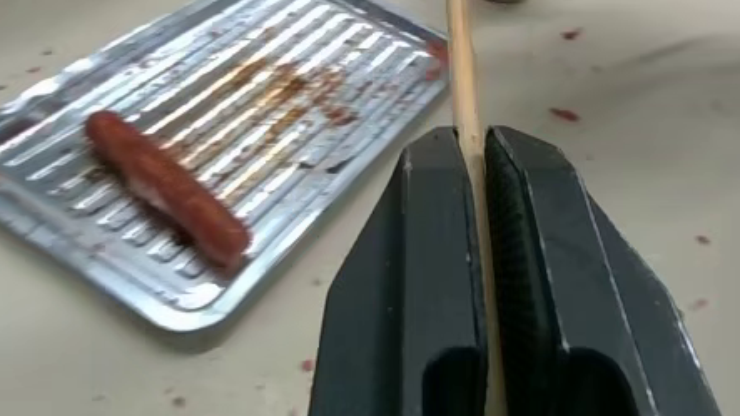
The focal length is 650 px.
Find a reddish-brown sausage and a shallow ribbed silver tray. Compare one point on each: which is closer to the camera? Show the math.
Reddish-brown sausage: pixel (152, 174), depth ~ 25.2 cm
Shallow ribbed silver tray: pixel (283, 81), depth ~ 32.9 cm
Depths: 25.2 < 32.9
Closer: reddish-brown sausage
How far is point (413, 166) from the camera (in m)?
0.08
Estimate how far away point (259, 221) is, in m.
0.26
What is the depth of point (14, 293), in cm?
22.1
